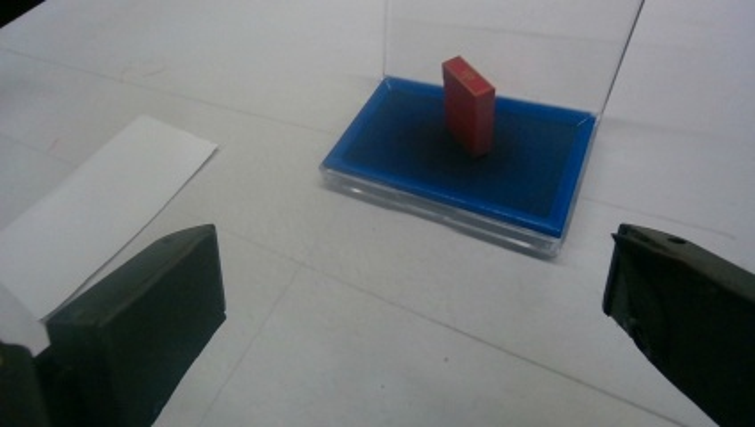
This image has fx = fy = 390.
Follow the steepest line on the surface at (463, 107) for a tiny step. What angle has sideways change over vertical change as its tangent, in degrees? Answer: 0 degrees.
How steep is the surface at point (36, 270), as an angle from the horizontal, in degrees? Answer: 1 degree.
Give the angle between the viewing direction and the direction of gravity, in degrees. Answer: 36 degrees.
